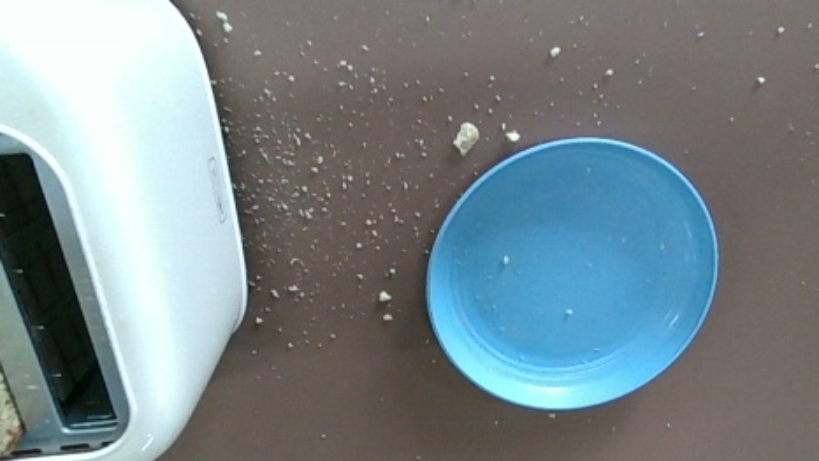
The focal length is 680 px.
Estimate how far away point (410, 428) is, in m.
0.521
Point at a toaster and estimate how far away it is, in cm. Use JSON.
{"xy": [60, 132], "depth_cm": 25.4}
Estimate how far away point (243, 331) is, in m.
0.472
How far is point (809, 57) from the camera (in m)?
0.430
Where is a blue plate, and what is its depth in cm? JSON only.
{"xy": [575, 257], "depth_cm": 46.8}
